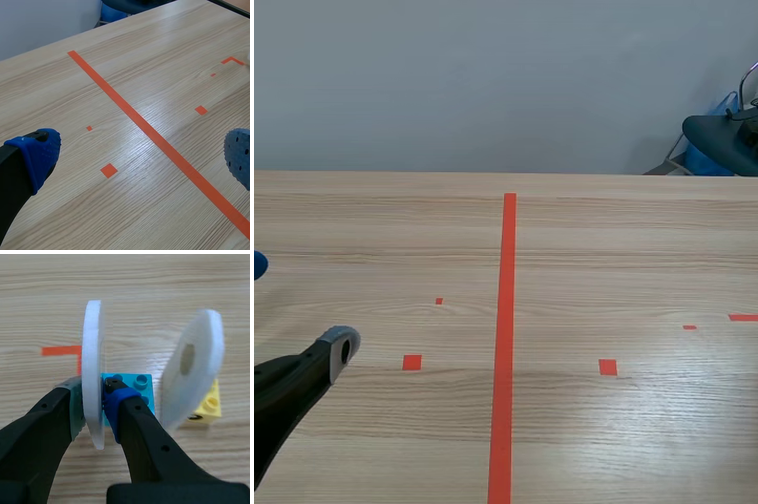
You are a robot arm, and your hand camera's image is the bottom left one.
Would you say the spot at [89, 446] sits under 3 inches away from the camera?
=> No
Need depth of the white round disc seen at [93, 369] from the camera. Answer in a sentence.
=> The depth is 3.4 inches.
What is the depth value of the yellow brick seen at [207, 402]? Tell me briefly.
=> Maybe 6.1 inches.
I'd like to know which is nearer the camera: the spot at [146, 302] or the spot at [203, 446]. Answer in a sentence.
=> I'd say the spot at [203, 446].
checking depth order, the spot at [18, 313] or the spot at [114, 480] nearer the camera? Answer in a sentence.
=> That would be the spot at [114, 480].
What is the true 3D distance from the yellow brick seen at [207, 402] to the white round disc seen at [93, 369]? Answer in a sentence.
=> The distance is about 4.1 inches.
